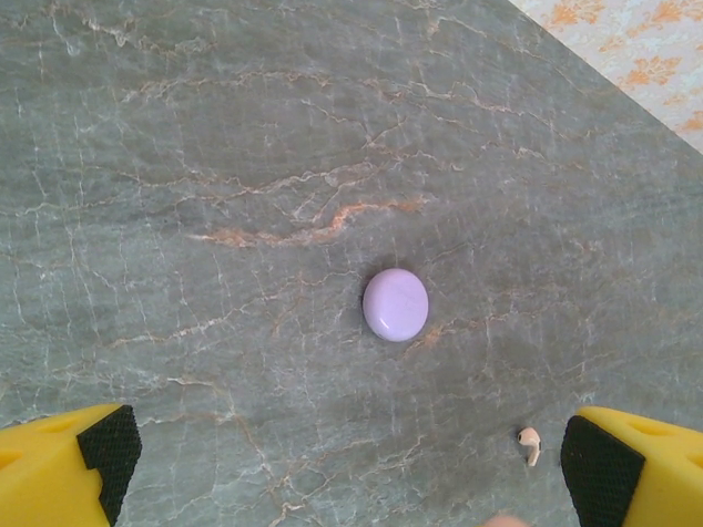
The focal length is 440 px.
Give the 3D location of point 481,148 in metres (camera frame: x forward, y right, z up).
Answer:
(0.384, 0.114, 0.101)

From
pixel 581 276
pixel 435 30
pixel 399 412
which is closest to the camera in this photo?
pixel 399 412

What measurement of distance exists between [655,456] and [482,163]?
0.344 meters

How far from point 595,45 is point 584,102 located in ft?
0.195

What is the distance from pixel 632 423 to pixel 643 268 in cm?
52.3

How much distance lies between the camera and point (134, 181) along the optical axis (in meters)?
0.232

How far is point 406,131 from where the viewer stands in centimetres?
33.9

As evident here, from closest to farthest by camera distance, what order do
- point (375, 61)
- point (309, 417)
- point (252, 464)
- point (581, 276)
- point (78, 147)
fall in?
point (78, 147) < point (252, 464) < point (309, 417) < point (375, 61) < point (581, 276)

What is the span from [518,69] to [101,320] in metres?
0.420

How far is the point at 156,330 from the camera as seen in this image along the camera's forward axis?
0.750ft

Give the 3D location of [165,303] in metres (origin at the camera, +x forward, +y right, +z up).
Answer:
(0.233, -0.100, -0.022)

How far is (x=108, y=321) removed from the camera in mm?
217

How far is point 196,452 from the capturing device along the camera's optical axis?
0.760 feet

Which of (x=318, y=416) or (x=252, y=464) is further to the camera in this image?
(x=318, y=416)

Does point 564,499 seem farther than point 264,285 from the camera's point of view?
Yes

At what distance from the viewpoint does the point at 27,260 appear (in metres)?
0.202

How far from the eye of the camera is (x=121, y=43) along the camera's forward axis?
0.236m

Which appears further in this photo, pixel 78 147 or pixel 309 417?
pixel 309 417

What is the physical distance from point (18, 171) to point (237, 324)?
0.132 m

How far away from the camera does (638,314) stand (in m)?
0.491

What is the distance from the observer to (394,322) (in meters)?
0.286

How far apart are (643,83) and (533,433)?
1.444 ft

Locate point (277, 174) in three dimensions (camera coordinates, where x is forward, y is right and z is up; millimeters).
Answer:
(277, -47, 57)
